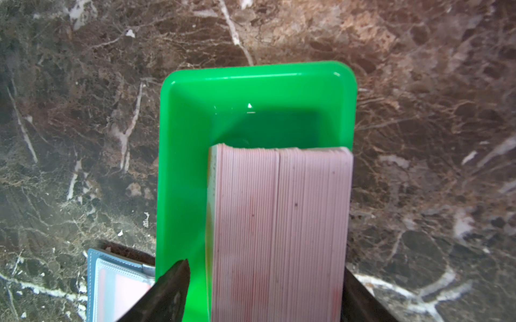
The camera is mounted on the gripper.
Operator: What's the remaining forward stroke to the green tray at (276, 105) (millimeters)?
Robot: approximately 55 millimeters
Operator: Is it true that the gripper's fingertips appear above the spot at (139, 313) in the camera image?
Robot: yes
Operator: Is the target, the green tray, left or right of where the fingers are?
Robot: right
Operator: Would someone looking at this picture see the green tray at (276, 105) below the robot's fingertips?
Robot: no
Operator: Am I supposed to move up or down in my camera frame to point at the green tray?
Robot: up
